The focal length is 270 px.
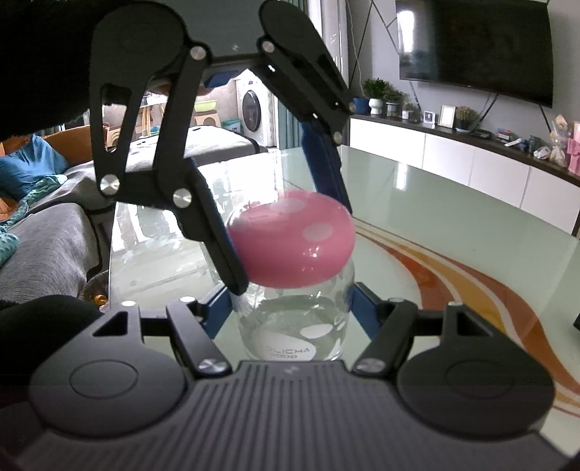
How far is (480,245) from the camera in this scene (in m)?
0.296

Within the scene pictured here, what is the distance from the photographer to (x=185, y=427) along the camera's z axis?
3.7cm

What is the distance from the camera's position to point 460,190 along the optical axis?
0.469m

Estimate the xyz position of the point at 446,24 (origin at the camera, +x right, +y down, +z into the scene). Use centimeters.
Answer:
(105.5, -141.0, 120.6)

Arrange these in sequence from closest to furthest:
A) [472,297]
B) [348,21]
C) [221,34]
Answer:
[221,34]
[472,297]
[348,21]

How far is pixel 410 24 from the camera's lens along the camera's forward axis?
1.452 meters

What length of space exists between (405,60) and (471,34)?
2.090 ft

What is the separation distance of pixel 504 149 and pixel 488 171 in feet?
0.562

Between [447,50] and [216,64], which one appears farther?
[447,50]

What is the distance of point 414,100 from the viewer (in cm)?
181.5

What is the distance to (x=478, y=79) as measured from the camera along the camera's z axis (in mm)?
1211

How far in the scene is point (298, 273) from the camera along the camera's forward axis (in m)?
0.096

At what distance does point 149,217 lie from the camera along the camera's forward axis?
1.383 ft

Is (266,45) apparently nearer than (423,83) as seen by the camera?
Yes

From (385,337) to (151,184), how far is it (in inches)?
3.61

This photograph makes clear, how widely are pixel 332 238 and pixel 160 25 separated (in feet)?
0.355

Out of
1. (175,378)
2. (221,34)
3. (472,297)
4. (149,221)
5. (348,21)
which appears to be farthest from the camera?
(348,21)

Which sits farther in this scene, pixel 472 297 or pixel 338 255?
pixel 472 297

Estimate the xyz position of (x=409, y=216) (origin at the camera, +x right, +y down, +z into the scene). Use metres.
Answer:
(0.175, -0.019, 0.379)

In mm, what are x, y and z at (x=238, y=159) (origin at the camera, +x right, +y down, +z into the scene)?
(-156, -203, 746)

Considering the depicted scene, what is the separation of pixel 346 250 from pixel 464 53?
6.414ft

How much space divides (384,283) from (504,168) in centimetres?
142.3

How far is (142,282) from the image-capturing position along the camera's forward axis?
0.271 metres
